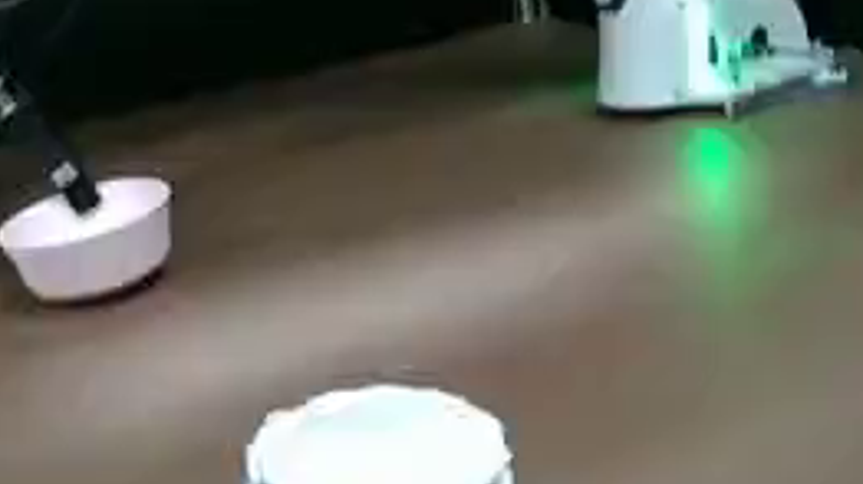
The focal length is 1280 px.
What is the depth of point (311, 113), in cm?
140.6
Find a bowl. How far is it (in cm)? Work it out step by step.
Location: (74, 255)
Edge pixels: (14, 265), (169, 220)
Size in pixels = √((169 − 14)² + (265 − 220)²) = 161 px
Physical size ≈ 10.8 cm
Depth = focal length × physical size / size in pixels = 1280 × 10.8 / 161 = 85.9 cm
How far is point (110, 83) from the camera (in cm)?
163.9
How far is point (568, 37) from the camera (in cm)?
160.9
